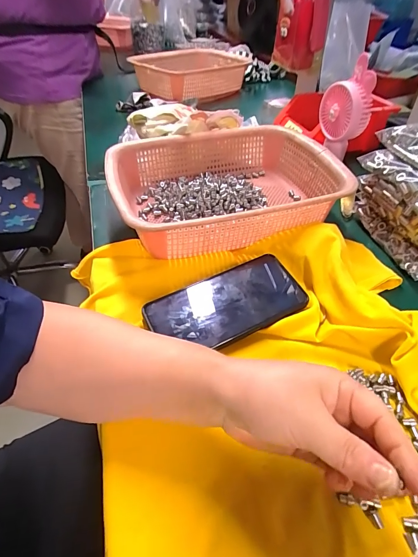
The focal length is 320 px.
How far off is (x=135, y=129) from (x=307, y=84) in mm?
349

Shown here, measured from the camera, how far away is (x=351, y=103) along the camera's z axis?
43.8cm

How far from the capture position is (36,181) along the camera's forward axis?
1124mm

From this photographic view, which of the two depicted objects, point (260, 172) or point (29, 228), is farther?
point (29, 228)

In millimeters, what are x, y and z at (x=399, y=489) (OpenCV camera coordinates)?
(99, 109, 166)

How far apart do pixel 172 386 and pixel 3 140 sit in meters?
1.297

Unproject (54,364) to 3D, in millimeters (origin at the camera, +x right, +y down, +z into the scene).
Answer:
(-113, 63, 234)

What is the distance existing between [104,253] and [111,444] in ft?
0.728

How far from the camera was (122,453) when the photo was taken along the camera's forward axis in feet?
0.804

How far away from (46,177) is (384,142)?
1153 millimetres

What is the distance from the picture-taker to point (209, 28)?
146.9cm

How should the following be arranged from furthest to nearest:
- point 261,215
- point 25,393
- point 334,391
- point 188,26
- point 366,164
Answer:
point 188,26 > point 366,164 > point 261,215 > point 25,393 > point 334,391

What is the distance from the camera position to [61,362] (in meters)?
0.234

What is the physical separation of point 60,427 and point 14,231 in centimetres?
63.5

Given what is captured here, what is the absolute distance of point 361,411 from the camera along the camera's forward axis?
7.50 inches

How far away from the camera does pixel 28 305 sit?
0.825 ft

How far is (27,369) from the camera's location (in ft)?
0.777

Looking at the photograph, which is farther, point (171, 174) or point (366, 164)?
point (171, 174)

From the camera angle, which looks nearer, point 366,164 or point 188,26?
point 366,164

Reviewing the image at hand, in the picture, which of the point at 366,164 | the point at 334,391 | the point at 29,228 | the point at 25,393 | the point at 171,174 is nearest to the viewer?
the point at 334,391

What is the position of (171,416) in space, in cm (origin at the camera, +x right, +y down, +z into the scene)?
(-2.8, 10.1, 23.5)

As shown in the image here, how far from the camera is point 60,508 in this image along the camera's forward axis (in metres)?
0.383

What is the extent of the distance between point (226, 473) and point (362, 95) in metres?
0.469
